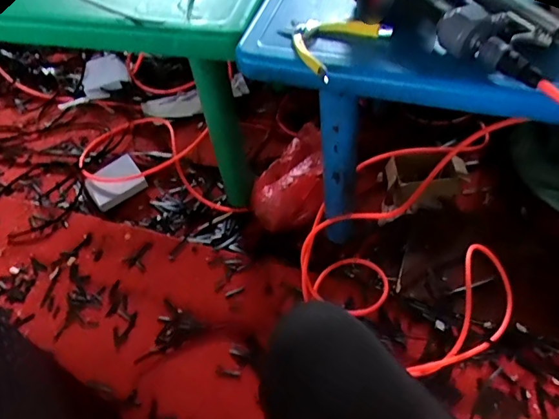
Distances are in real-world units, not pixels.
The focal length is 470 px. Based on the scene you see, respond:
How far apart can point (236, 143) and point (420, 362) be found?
529mm

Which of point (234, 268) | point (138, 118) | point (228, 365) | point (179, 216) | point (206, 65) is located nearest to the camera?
point (206, 65)

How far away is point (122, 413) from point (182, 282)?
0.267m

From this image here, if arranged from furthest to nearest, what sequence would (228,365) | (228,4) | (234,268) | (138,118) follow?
(138,118), (234,268), (228,365), (228,4)

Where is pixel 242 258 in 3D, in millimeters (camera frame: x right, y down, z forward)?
(-75, 99, 961)

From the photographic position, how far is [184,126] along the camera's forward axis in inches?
49.78

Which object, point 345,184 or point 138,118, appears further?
point 138,118

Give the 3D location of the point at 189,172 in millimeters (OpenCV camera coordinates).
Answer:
(-213, -88, 1120)

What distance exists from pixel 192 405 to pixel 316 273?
345 millimetres

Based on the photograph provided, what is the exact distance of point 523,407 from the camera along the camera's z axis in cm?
79.8

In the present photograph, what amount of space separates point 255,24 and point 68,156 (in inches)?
30.29

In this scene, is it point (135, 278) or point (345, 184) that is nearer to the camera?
point (345, 184)

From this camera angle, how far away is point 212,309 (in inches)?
36.72

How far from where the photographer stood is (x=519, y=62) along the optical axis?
0.488m

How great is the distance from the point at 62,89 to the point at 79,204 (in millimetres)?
482

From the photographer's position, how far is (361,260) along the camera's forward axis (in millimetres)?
939

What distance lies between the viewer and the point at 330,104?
0.699 m

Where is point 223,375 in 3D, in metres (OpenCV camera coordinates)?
(-0.100, 0.294, 0.837)

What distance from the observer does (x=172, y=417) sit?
0.807m

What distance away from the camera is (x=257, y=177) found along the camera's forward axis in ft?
3.608

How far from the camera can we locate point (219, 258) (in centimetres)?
100.0

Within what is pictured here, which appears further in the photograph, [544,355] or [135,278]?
[135,278]

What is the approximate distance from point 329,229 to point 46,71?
104.4 cm
